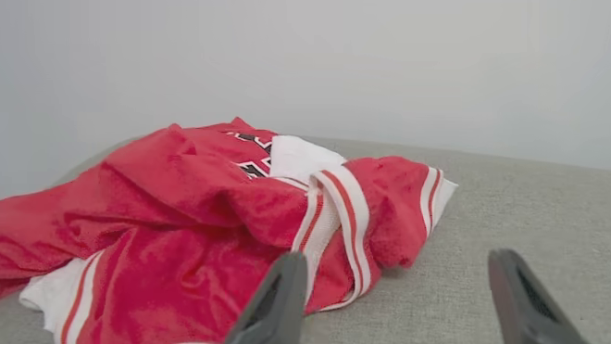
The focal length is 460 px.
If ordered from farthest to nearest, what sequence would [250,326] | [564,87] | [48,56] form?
[48,56], [564,87], [250,326]

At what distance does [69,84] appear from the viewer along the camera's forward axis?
68.8cm

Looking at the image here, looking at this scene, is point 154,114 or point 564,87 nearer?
point 564,87

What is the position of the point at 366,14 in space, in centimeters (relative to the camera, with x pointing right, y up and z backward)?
(7.3, 18.9, -55.3)

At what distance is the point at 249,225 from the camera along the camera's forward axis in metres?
0.265

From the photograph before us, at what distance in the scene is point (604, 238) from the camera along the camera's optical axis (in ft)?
0.972

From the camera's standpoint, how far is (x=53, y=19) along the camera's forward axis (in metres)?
0.647

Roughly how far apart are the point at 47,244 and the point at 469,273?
261 millimetres

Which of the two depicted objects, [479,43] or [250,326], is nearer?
[250,326]

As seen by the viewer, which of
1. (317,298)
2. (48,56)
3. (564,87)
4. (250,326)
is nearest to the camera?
(250,326)

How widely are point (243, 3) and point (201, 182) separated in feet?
1.260

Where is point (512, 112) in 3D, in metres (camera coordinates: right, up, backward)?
(0.268, 0.079, -0.561)

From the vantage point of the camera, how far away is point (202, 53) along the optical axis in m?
0.625

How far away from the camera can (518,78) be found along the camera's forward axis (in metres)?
0.540

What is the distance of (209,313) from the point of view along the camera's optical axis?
10.00 inches

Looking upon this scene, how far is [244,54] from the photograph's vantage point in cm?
61.2

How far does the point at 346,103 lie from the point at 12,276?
41.1cm

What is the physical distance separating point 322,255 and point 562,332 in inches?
7.48

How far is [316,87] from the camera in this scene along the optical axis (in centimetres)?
61.1

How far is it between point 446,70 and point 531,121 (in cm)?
13.3

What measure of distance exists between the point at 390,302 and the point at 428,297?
0.024m

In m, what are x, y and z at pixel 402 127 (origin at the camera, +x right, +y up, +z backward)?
(0.130, 0.060, -0.606)

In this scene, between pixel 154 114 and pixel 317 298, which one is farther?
pixel 154 114
